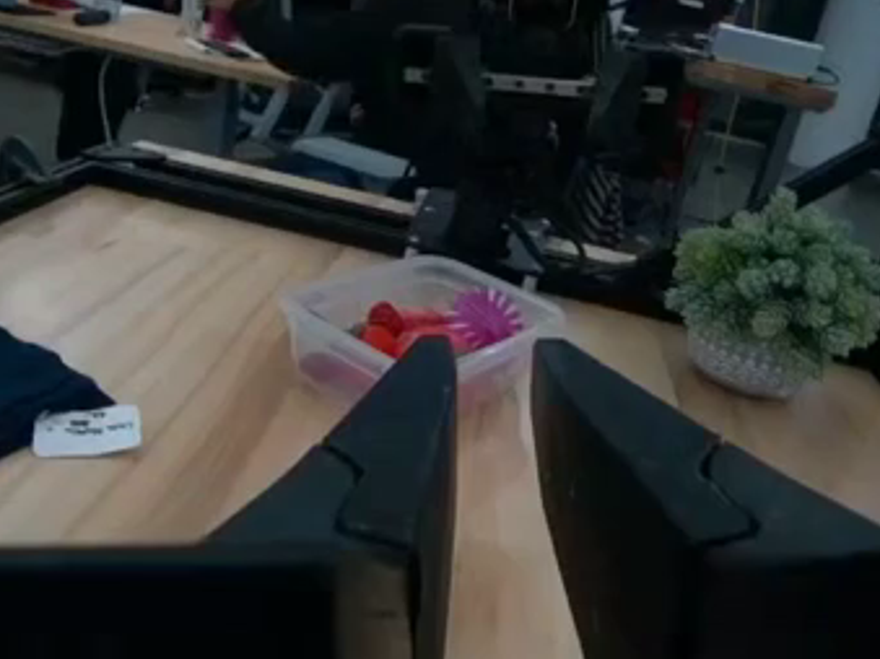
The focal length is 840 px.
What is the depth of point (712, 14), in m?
3.605
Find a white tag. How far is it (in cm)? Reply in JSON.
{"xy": [76, 434], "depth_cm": 41.9}
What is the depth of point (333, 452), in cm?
7.3
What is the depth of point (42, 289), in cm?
56.9
